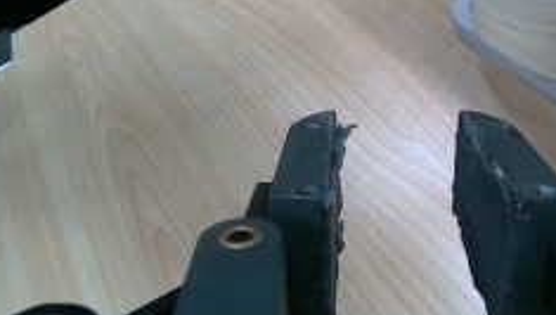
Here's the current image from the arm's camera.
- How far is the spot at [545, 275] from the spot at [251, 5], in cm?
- I get 31.9 cm.
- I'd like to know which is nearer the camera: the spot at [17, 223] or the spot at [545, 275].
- Looks like the spot at [545, 275].
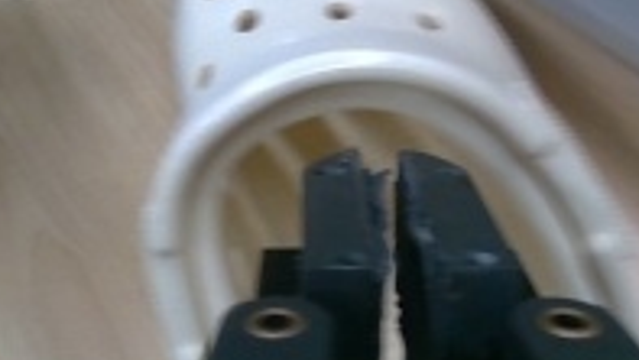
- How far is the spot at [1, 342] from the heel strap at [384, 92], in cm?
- I get 18.7 cm.
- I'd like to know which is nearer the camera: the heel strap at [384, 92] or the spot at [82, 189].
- Looks like the heel strap at [384, 92].
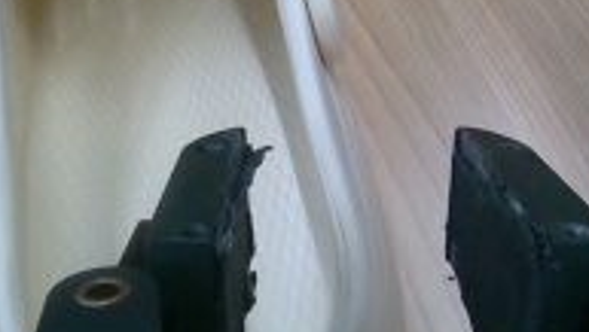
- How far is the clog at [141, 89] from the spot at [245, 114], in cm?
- I get 3.9 cm.
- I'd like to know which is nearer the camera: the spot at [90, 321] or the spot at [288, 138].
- Looks like the spot at [90, 321].
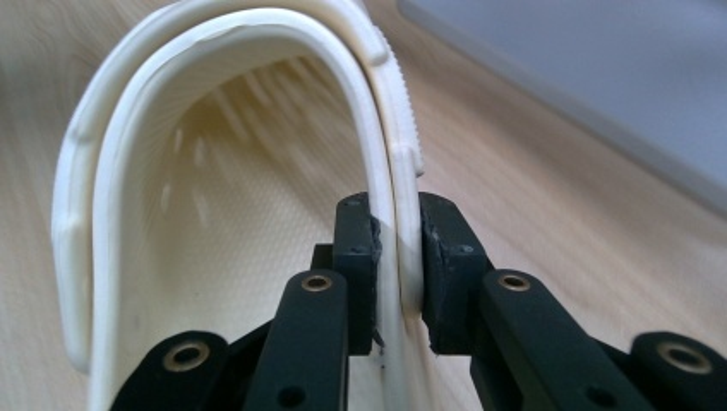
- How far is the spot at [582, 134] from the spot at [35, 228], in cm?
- I get 28.2 cm.
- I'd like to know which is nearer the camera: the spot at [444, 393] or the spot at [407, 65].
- Looks like the spot at [444, 393].
